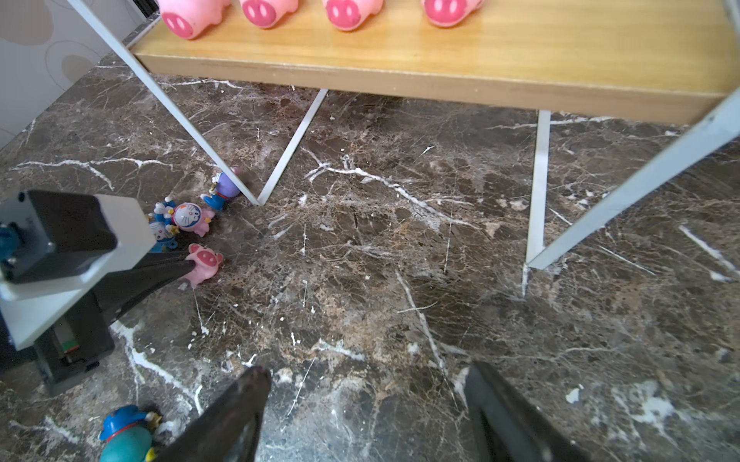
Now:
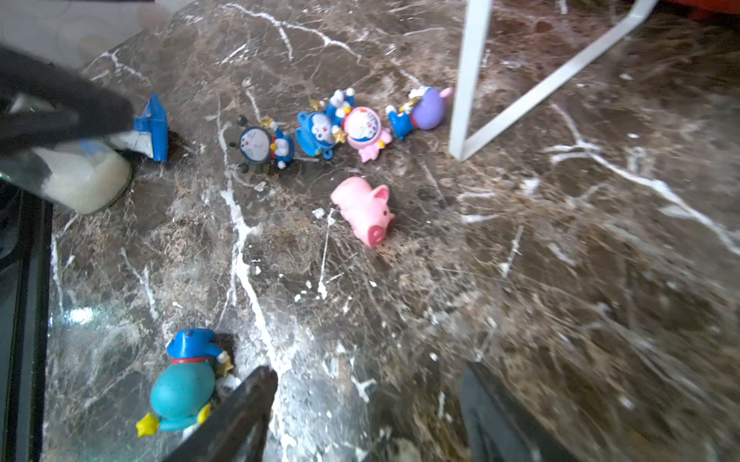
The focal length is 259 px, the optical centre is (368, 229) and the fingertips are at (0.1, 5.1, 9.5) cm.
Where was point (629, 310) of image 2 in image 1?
[359, 236]
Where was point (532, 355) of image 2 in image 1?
[326, 284]
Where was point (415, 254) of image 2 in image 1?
[255, 273]
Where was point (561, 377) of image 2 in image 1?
[341, 285]
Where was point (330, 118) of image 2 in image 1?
[161, 221]
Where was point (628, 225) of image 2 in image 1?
[350, 197]
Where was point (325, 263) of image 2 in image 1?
[200, 314]
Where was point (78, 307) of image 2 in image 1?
out of view
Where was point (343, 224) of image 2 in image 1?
[203, 283]
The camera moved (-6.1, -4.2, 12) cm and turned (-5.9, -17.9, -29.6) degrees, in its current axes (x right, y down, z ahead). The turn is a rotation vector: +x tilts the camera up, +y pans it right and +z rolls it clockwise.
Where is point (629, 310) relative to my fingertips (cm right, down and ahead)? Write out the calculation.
In image 1: (359, 236)
Lens distortion: small
Corrected for the turn = (359, 236) rotated by (5.9, 17.9, 29.6) degrees = (443, 226)
Parallax in x = 443 - 629 = -186 px
Pixels from centre = 443 - 368 = 75 px
Depth = (focal length × move right - pixels from centre × move ahead) / parallax = (259 × (-6.1) - 75 × 12) / (-186) = (-1579.9 - 900) / (-186) = -2479.9 / (-186) = 13.3 cm
Right of the camera ≈ 13.5 cm
Down from the camera ≈ 3.9 cm
Offset = (right, down, depth) - fingertips = (13.5, 3.9, 13.3) - (0.1, 5.1, 9.5) = (13.4, -1.2, 3.8) cm
Between the fingers? no
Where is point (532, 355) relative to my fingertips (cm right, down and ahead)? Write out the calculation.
In image 1: (326, 284)
Lens distortion: small
Corrected for the turn = (326, 284) rotated by (5.9, 17.9, 29.6) degrees = (390, 250)
Parallax in x = 390 - 532 = -142 px
Pixels from centre = 390 - 368 = 22 px
Depth = (focal length × move right - pixels from centre × move ahead) / parallax = (259 × (-6.1) - 22 × 12) / (-142) = (-1579.9 - 264) / (-142) = -1843.9 / (-142) = 13.0 cm
Right of the camera ≈ 8.3 cm
Down from the camera ≈ 5.9 cm
Offset = (right, down, depth) - fingertips = (8.3, 5.9, 13.0) - (0.1, 5.1, 9.5) = (8.2, 0.8, 3.5) cm
Between the fingers? no
